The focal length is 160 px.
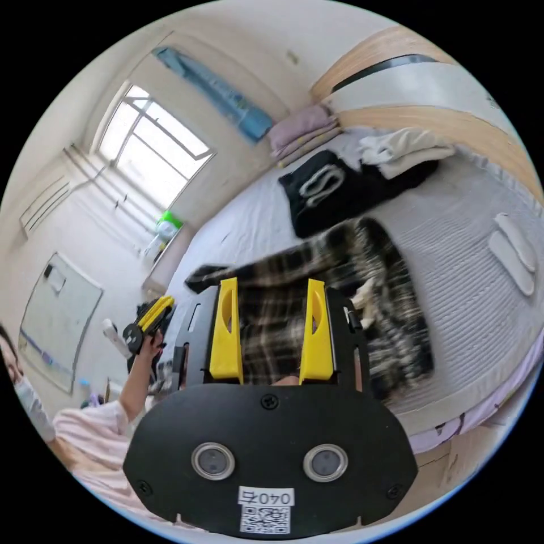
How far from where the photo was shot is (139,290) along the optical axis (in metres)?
1.58

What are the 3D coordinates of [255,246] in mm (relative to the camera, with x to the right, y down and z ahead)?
(-81, -146, 700)

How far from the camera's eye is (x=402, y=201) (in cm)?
31.5

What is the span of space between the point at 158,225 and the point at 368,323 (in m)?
2.65

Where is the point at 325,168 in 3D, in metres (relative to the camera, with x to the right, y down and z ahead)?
(0.141, -0.302, 0.360)

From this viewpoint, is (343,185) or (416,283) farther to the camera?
(343,185)

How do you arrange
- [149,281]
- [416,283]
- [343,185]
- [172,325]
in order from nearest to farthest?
[416,283] < [343,185] < [172,325] < [149,281]

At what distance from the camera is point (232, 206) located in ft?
5.22

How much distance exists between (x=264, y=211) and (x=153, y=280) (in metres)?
1.59

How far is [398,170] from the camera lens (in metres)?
0.29

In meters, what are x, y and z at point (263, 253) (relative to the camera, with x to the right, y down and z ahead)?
(-0.042, -0.099, 0.617)

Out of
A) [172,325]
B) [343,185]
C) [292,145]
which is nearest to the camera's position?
[343,185]

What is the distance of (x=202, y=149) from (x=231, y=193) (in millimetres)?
718

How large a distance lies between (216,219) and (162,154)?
58.25 inches

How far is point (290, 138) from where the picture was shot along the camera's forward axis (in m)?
1.07

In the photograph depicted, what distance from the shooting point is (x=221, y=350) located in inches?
2.63

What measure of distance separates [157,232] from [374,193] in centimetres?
256.9

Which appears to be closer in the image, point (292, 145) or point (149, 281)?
point (292, 145)

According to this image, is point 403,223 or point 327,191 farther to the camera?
point 327,191

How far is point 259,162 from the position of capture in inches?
62.37

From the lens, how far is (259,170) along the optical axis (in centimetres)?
165.2

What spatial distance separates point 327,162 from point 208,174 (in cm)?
194.4

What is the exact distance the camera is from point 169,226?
202.2cm
